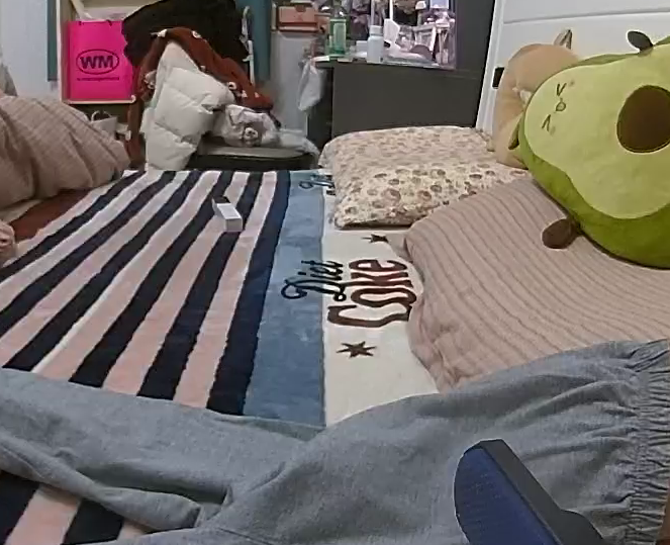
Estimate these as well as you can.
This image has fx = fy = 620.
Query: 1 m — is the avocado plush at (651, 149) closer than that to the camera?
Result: yes
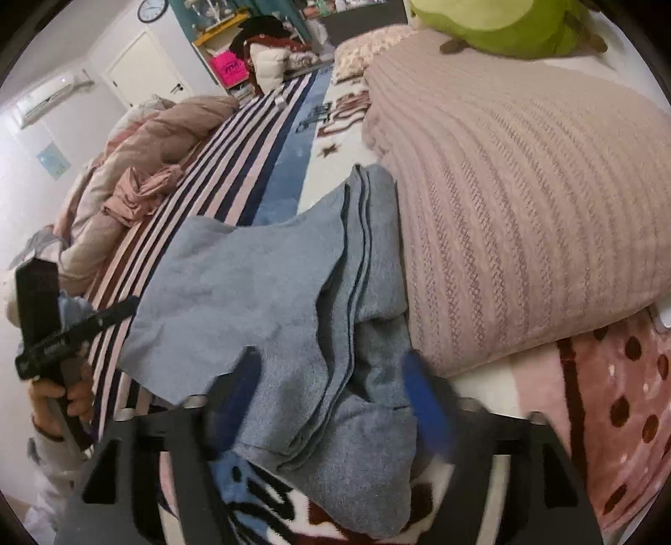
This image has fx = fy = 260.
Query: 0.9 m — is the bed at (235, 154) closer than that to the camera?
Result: yes
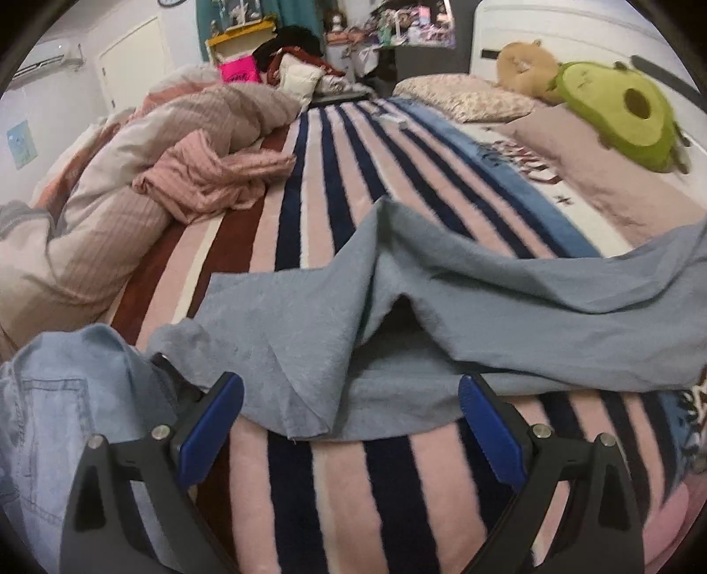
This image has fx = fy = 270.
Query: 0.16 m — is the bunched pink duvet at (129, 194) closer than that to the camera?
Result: no
